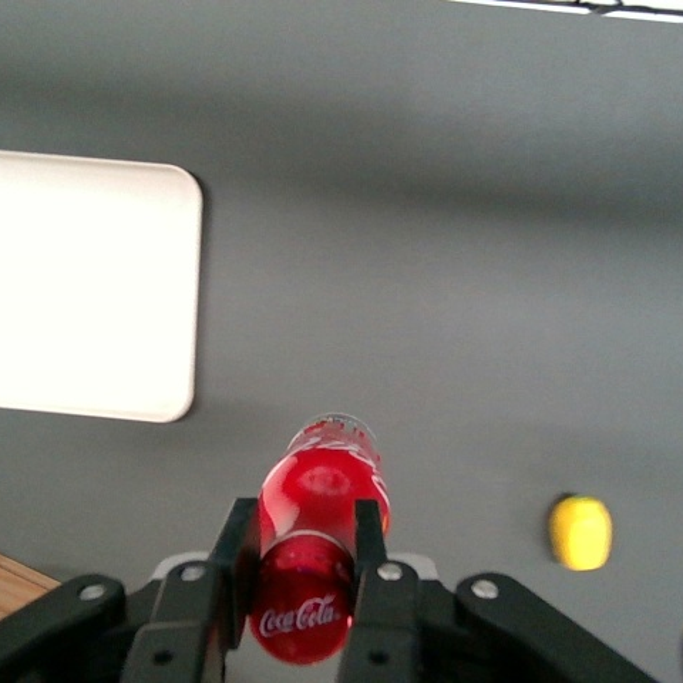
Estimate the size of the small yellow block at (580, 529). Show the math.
Actual size ~ 7.5 cm
Opposite edges: (580, 497), (580, 569)
Size in pixels = 569 - 497 = 72 px
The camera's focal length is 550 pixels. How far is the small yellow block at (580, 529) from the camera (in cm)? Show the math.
Depth = focal length * actual size / size in pixels = 550 * 7.5 / 72 = 57.3 cm
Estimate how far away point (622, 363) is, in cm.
56.9
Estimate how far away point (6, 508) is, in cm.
60.5
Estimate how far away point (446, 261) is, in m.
0.56
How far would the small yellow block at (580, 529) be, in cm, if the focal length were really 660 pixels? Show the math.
Depth = focal length * actual size / size in pixels = 660 * 7.5 / 72 = 68.8 cm
